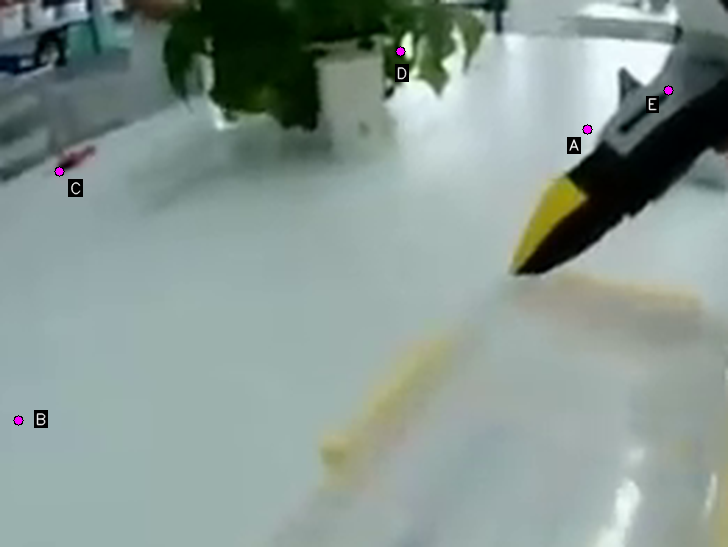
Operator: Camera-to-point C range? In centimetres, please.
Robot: 90.0
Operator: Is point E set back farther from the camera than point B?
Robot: no
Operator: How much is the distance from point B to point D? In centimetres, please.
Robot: 56.3
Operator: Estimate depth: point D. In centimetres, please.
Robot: 67.9
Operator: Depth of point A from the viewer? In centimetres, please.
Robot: 68.6
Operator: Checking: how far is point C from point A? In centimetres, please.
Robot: 82.0
